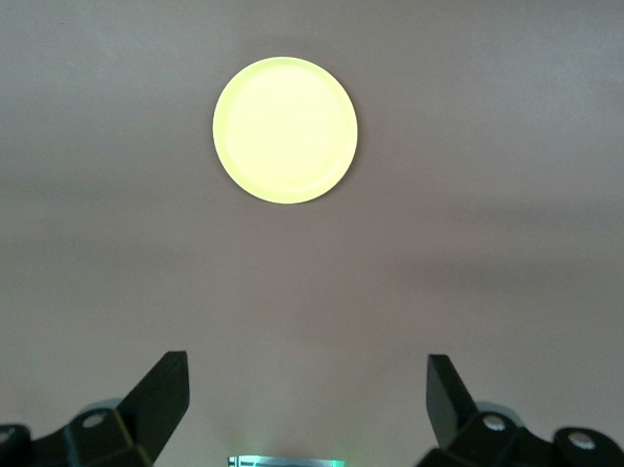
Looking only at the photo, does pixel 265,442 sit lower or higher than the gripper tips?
Pixel 265,442 is lower in the photo.
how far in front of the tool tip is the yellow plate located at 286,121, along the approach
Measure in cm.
The yellow plate located at 286,121 is 38.5 cm ahead.
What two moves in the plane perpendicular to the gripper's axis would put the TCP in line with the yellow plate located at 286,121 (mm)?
Move the gripper 54 mm left and 141 mm up.
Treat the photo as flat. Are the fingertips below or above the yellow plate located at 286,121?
In the photo, the fingertips are below the yellow plate located at 286,121.
